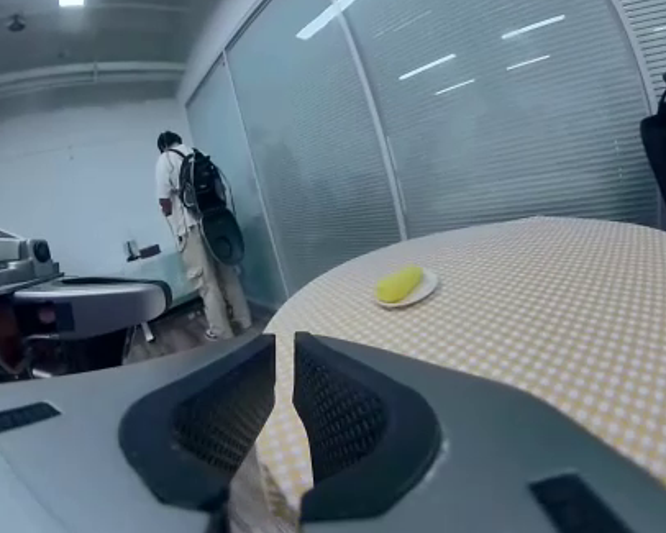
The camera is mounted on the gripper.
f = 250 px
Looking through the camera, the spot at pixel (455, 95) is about 80.4 centimetres away.
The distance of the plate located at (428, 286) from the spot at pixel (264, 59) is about 166.9 centimetres.
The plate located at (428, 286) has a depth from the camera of 55.7 centimetres.
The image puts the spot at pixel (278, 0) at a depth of 95.6 centimetres.
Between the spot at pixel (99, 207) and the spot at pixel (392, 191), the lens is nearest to the spot at pixel (392, 191).
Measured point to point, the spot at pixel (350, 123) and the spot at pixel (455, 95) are 51.8 centimetres apart.
